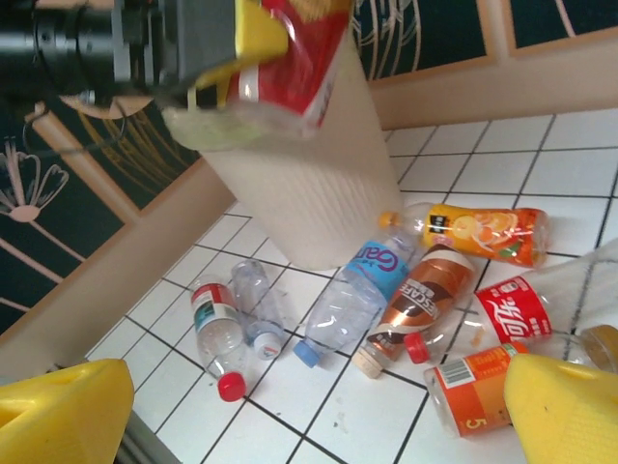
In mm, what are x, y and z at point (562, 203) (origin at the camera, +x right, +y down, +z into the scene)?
(317, -41, 472)

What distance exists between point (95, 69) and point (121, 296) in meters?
0.67

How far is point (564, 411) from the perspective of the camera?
7.2 centimetres

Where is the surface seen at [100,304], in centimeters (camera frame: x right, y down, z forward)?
(-43.1, 14.3, 78.6)

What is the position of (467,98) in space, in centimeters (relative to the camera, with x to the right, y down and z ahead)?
(28.5, -24.7, 67.9)

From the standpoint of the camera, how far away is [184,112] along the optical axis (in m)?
0.41

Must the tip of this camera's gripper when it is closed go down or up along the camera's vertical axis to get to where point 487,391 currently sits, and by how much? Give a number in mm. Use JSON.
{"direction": "down", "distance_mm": 89}

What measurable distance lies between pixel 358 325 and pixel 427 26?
51.0 cm

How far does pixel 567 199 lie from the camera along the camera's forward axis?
47.3 cm

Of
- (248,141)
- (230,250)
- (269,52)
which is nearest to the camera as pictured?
(269,52)

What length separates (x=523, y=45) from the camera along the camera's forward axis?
1.884 ft

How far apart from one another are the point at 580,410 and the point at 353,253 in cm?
48.3

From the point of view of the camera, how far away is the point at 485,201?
0.54m

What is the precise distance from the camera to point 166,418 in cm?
50.6

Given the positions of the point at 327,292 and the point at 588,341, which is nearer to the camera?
the point at 588,341

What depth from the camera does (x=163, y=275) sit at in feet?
2.88

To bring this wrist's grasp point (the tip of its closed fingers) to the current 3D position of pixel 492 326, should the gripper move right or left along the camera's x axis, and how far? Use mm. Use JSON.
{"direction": "right", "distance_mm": 163}

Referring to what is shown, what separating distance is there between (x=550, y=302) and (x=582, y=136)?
0.30m

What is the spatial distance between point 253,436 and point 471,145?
55.5 centimetres

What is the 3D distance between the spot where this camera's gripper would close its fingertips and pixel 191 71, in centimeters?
18.9

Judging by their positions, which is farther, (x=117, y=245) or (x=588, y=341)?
(x=117, y=245)

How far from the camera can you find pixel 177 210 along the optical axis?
0.89 m

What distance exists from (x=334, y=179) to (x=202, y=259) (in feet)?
1.34

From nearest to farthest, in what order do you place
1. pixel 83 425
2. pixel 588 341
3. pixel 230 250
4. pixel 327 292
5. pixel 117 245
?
pixel 83 425 < pixel 588 341 < pixel 327 292 < pixel 230 250 < pixel 117 245

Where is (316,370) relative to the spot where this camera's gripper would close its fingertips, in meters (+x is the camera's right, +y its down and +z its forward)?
(0.007, 0.126, 0.363)

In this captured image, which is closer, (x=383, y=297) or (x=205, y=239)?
(x=383, y=297)

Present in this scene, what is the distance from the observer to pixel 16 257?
2.227ft
